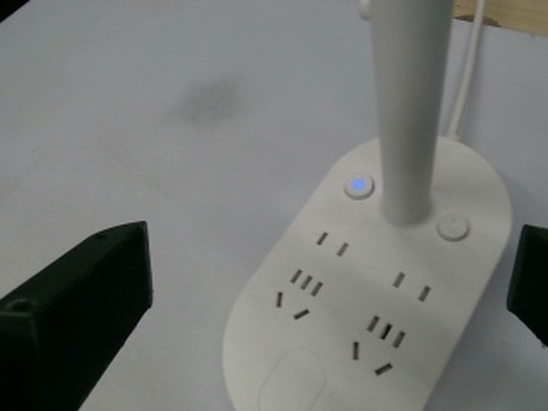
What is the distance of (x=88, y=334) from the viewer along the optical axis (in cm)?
7.0

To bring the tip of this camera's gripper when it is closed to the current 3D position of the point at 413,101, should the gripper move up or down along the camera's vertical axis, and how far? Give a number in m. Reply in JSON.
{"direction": "up", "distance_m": 0.039}

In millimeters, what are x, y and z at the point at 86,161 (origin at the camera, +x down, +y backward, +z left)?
(-38, -329, 162)

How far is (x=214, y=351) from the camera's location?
211mm

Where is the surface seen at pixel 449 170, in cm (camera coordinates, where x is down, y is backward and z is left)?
(-1.9, -19.3, -9.3)

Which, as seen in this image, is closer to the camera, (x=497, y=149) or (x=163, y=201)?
(x=497, y=149)

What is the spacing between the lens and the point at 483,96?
241mm

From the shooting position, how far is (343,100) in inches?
10.80

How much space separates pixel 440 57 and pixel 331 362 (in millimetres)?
127

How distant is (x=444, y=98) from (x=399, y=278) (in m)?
0.144

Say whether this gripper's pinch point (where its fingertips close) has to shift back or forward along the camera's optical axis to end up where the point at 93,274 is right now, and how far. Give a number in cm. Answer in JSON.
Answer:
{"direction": "back", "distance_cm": 4.0}

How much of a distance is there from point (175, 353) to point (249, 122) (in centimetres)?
17.2

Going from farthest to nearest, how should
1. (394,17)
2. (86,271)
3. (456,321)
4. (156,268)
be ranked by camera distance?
(156,268) > (456,321) > (394,17) > (86,271)

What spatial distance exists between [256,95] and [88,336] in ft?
0.860

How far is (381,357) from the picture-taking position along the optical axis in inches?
6.16

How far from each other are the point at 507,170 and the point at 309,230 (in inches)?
4.91

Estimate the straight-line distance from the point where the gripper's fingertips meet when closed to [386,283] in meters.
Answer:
0.077

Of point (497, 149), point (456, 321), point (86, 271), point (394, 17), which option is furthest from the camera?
point (497, 149)

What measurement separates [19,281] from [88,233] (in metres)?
0.060

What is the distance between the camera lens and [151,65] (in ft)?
1.219

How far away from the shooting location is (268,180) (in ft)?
0.849

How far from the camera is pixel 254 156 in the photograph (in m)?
0.273

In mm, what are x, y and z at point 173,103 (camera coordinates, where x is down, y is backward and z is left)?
(-90, -332, 88)

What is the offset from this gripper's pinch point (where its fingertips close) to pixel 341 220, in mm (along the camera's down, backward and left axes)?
(1, -84, -22)

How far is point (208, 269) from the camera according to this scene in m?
0.239

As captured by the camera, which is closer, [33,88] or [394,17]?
[394,17]

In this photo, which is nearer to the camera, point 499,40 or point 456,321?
point 456,321
